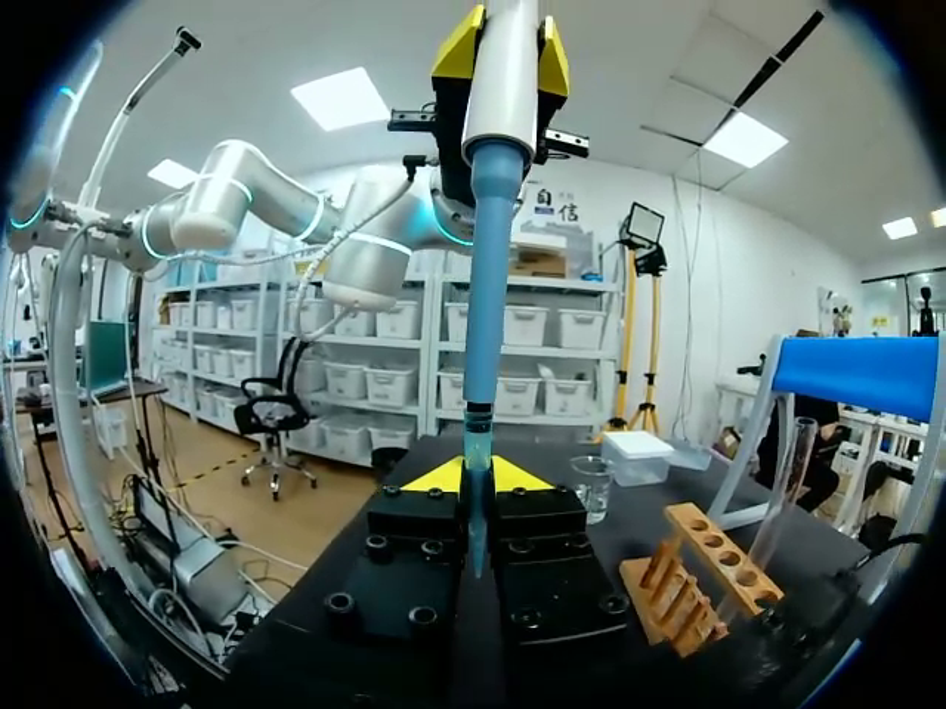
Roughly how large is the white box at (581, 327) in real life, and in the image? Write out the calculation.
Physical size ~ 22.4 cm
Endpoints: (581, 310), (581, 347)
Size in pixels = 347 - 310 = 37 px
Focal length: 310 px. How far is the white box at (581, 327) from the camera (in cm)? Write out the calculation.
Depth = focal length * physical size / size in pixels = 310 * 22.4 / 37 = 187.7 cm
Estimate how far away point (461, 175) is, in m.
0.21
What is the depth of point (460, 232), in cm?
31.7
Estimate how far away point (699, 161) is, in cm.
186.7
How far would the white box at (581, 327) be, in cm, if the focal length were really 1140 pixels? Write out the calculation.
Depth = focal length * physical size / size in pixels = 1140 * 22.4 / 37 = 690.2 cm
